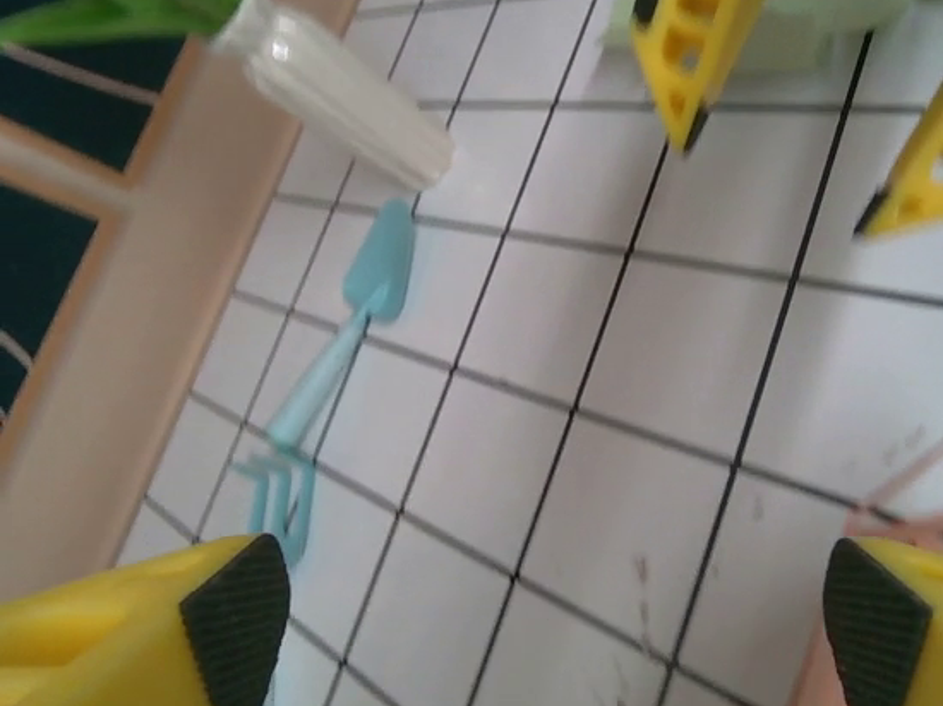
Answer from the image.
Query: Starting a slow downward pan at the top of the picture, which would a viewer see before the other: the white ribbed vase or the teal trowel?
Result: the white ribbed vase
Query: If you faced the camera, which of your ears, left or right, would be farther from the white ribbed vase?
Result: left
